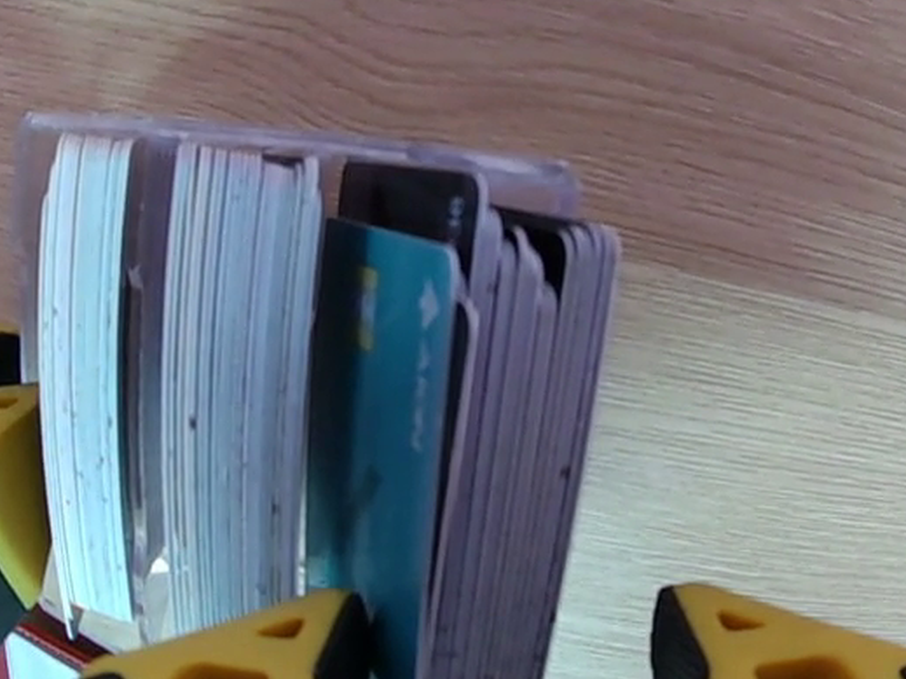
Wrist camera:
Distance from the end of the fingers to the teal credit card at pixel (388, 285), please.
1.9 inches

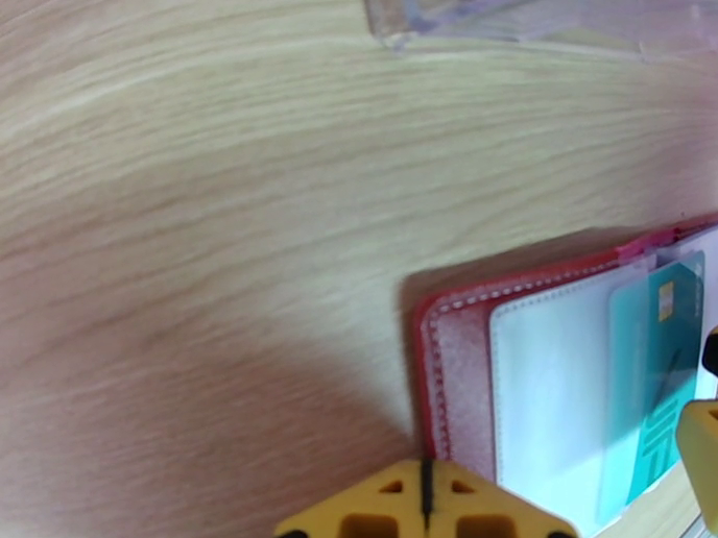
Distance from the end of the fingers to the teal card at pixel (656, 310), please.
3.1 inches

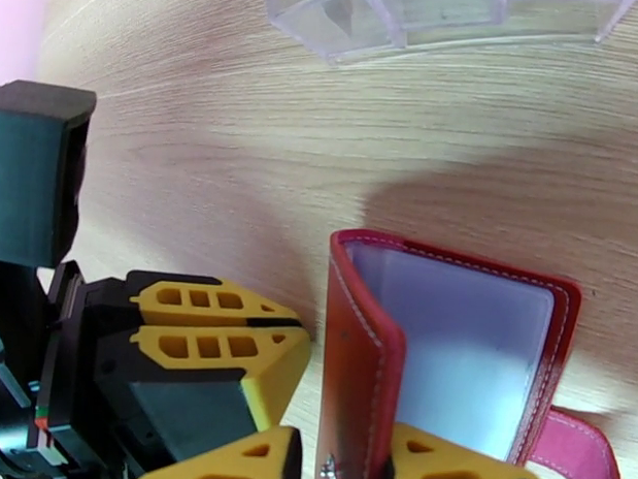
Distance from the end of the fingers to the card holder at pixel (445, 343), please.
1.9 inches

